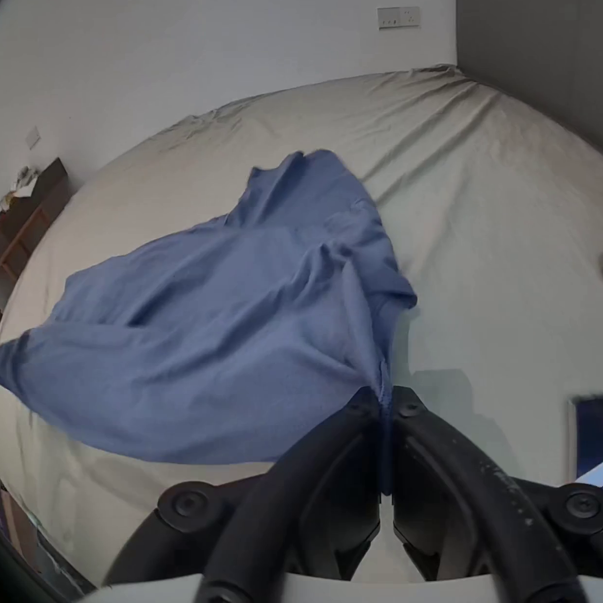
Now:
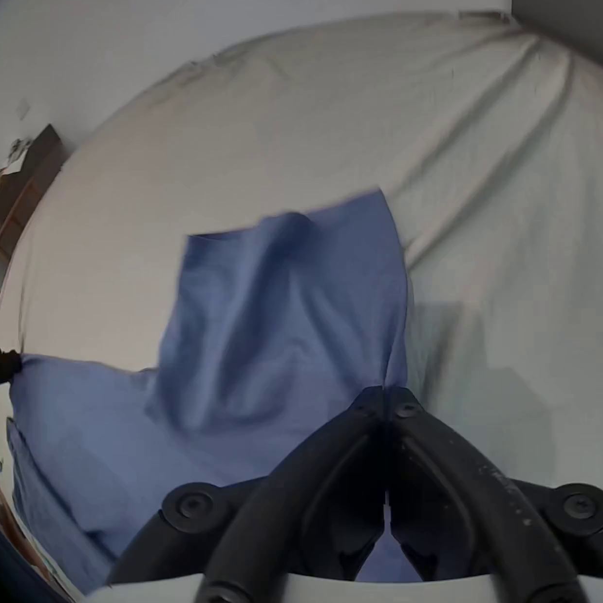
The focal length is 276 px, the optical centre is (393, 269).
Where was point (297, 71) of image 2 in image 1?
[282, 129]
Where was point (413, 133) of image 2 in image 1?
[353, 168]
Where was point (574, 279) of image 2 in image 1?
[437, 230]
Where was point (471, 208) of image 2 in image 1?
[379, 202]
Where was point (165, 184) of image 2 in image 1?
[193, 203]
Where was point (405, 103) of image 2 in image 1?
[352, 150]
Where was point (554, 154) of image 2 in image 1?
[443, 169]
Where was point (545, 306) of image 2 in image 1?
[415, 242]
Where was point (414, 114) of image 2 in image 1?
[356, 156]
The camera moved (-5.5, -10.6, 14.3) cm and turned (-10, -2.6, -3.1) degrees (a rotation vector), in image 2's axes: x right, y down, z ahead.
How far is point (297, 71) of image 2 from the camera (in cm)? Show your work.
Same point in image 1: (282, 129)
Lens distortion: too large to triangulate
Depth ≈ 39.8 cm
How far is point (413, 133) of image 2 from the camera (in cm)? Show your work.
Same point in image 1: (353, 168)
Lens distortion: too large to triangulate
Depth ≈ 25.2 cm
